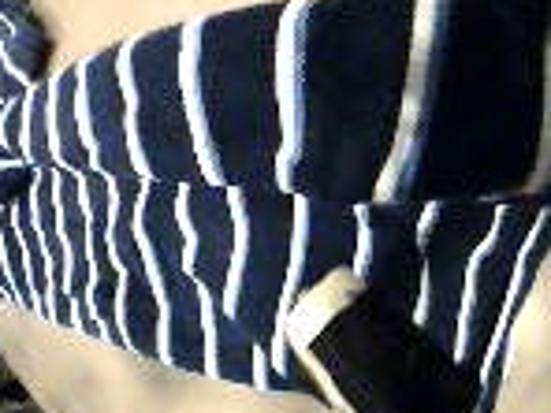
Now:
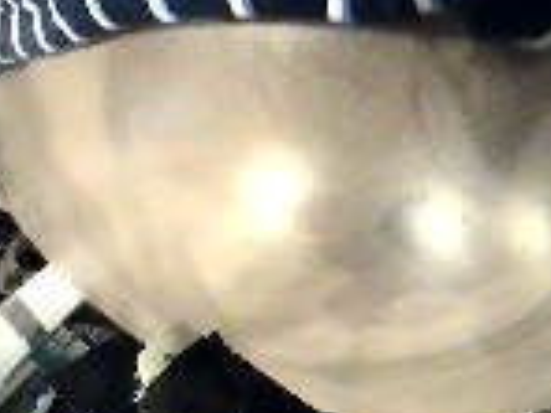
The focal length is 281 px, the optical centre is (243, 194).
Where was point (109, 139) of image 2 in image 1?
[161, 393]
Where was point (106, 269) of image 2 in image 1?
out of view
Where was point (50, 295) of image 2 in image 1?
out of view
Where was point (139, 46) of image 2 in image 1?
hidden
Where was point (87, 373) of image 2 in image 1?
out of view
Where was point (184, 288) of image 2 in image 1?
out of view
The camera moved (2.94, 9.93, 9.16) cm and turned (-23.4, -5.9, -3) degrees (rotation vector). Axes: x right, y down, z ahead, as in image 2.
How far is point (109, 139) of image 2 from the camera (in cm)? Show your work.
Match in image 1: (161, 393)
Lens distortion: too large to triangulate
Estimated depth ≈ 15.4 cm
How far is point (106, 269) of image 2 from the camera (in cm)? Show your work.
Match in image 1: out of view, so can't triangulate
Estimated depth ≈ 25.5 cm
